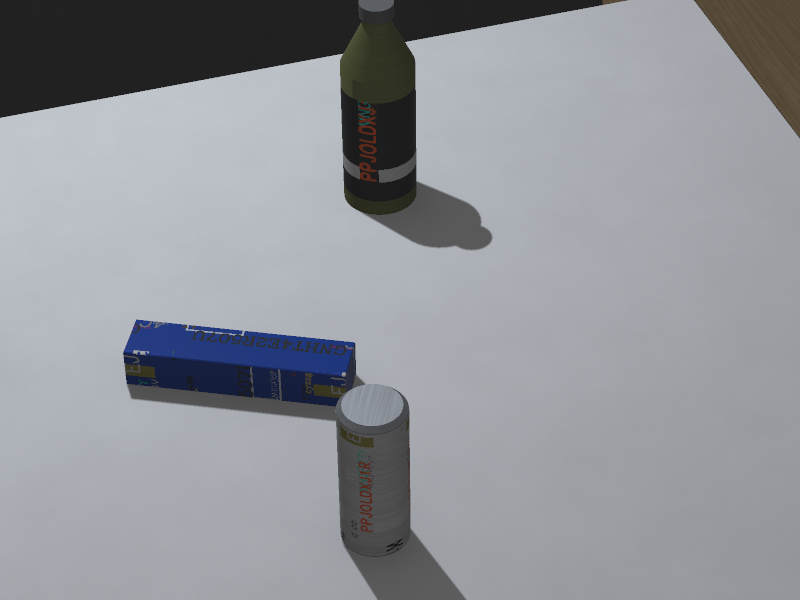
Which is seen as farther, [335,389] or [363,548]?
[335,389]

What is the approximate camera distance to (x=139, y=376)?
1889 millimetres

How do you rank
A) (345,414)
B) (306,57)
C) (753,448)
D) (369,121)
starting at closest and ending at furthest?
1. (345,414)
2. (753,448)
3. (369,121)
4. (306,57)

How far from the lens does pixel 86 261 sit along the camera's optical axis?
2.02 metres

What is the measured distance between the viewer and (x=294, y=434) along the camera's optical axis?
1.85 m

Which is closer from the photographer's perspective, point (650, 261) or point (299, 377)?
point (299, 377)

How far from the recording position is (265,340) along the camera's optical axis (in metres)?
1.88

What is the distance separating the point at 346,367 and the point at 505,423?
13.4cm

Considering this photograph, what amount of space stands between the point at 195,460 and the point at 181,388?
8.3cm

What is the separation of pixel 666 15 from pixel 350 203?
432 mm

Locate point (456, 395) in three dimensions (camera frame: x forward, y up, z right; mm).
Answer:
(1883, -77, 46)

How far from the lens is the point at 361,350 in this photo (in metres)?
1.93

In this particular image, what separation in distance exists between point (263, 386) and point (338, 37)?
2.495 feet

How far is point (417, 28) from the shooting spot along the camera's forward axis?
2.57 m

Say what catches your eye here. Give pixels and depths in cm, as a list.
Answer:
- can (373, 469): 168.3 cm
- bottle (378, 114): 199.6 cm

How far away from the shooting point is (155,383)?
189.1 centimetres

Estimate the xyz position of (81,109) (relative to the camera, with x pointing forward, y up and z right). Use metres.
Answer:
(2.195, 0.179, -0.300)

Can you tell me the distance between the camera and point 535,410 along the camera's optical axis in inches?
73.55
